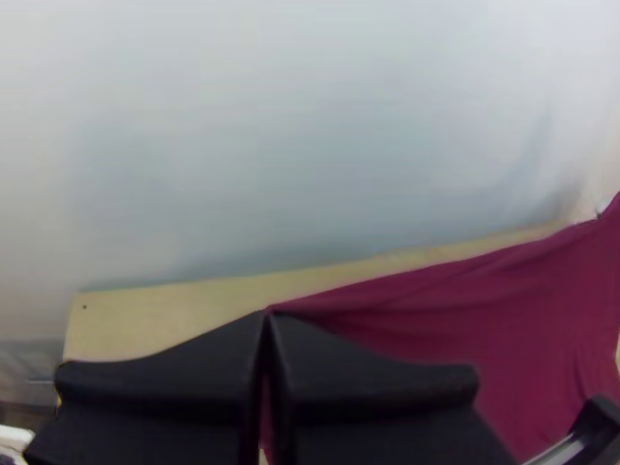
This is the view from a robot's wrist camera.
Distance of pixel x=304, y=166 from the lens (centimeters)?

39.0

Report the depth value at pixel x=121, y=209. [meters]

0.337

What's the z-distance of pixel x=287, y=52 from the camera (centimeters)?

28.7

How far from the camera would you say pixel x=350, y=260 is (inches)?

21.3

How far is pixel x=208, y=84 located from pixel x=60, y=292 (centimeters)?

40.7

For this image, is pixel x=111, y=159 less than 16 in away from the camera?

Yes

